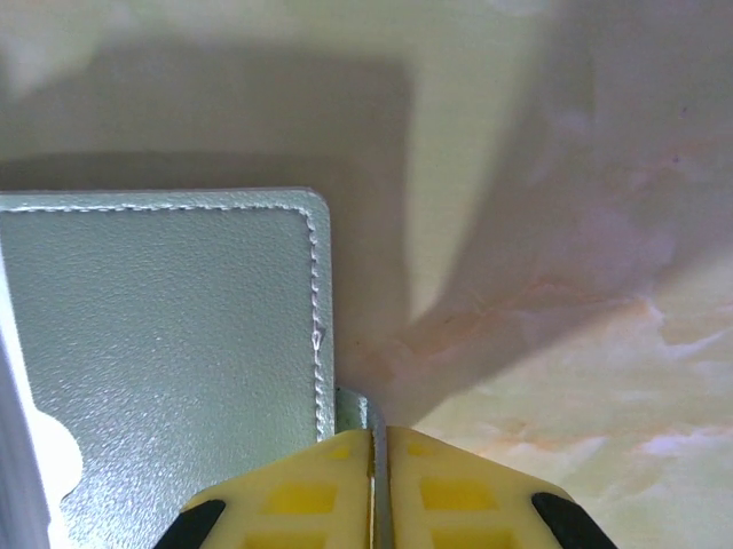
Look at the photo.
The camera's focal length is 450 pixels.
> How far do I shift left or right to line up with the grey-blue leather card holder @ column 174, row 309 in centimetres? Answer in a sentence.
The off-center distance of the grey-blue leather card holder @ column 174, row 309 from the gripper centerline is 3.9 cm left.
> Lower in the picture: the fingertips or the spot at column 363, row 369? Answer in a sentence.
In the picture, the fingertips appear lower than the spot at column 363, row 369.
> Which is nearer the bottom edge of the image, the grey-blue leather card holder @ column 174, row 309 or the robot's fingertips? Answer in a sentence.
The robot's fingertips are closer to the bottom edge than the grey-blue leather card holder @ column 174, row 309.
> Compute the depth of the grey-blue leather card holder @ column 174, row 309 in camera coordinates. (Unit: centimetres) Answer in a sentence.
The camera sees the grey-blue leather card holder @ column 174, row 309 at a depth of 8.5 cm.
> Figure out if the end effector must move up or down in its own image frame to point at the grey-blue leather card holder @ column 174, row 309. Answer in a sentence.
From the wrist cam's viewpoint, getting the tool on the grey-blue leather card holder @ column 174, row 309 means going up.
